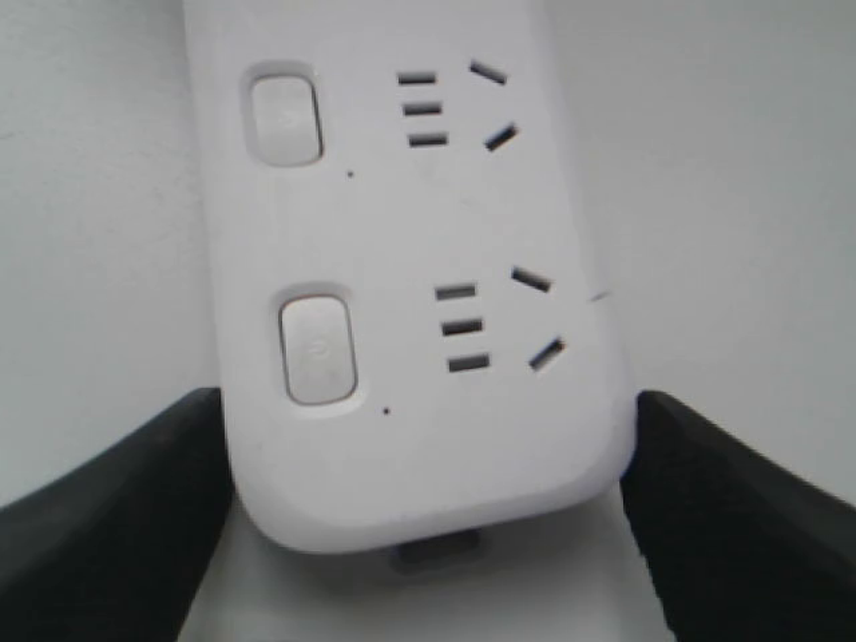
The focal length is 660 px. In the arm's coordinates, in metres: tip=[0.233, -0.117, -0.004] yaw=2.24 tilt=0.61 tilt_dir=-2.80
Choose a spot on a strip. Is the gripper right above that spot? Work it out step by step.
Strip: at (428, 241)
Spot straight below the gripper: (434, 466)
Error right in the image ≈ -0.006 m
Error up in the image ≈ 0.036 m
Image right, in the arm's axes = (cos(yaw), sin(yaw)) = (cos(2.24), sin(2.24)) = (-0.620, 0.784)
Image up, in the arm's axes = (-sin(yaw), cos(yaw)) = (-0.784, -0.620)
Move = error right × image right + error up × image up = -0.006 × (-0.620, 0.784) + 0.036 × (-0.784, -0.620) = (-0.025, -0.027) m
Goal = tip + move = (0.233, -0.117) + (-0.025, -0.027) = (0.208, -0.144) m
Length of the move = √((-0.025)² + (-0.027)²) = 0.037 m
Lined up (within 0.02 m)? 0.037 ≥ 0.02, so no
